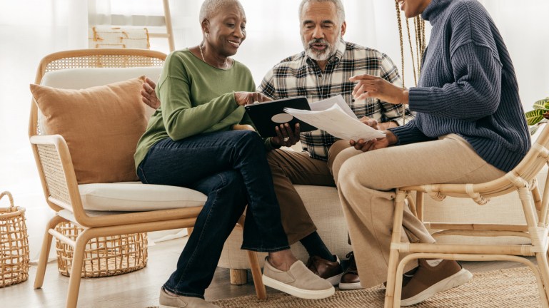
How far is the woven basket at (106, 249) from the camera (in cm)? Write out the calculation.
Opposite edges: (55, 248), (147, 254)
Physical size ≈ 36.4 cm
Size in the image = √((147 − 55)² + (254 − 248)²) = 92 px
Focal length ≈ 640 px
Depth = focal length × physical size ÷ size in the image = 640 × 36.4 ÷ 92 = 253.2 cm
